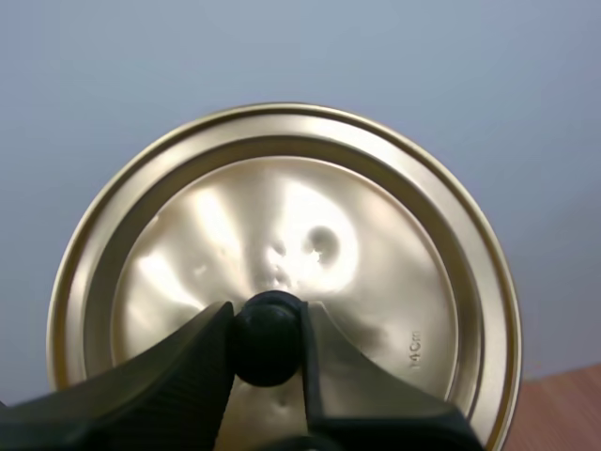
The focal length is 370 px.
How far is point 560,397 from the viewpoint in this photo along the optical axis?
58.5 centimetres

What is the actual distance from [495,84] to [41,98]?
1.479 ft

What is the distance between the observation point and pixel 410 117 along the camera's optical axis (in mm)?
383

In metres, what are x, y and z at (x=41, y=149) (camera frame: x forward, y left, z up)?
(0.375, 0.275, 0.078)

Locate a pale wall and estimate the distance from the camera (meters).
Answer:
(469, 75), 0.363 meters

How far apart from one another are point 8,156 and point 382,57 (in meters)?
0.392

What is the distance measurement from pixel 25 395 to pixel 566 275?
2.556 feet

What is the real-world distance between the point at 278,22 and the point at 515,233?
1.248 feet

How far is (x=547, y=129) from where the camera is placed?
1.314ft

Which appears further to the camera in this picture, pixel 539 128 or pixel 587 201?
pixel 587 201

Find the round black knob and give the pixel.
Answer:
[268, 340]

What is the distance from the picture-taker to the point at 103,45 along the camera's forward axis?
0.334 meters

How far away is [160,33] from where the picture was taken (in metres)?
0.333

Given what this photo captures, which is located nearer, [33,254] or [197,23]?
[197,23]

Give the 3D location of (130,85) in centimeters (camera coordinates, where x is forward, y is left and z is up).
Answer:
(35.5, 17.4, 13.7)

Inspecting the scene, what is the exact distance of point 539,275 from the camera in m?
0.516

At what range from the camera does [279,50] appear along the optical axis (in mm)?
348

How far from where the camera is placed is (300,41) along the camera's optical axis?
13.53 inches

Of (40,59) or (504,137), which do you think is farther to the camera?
(504,137)
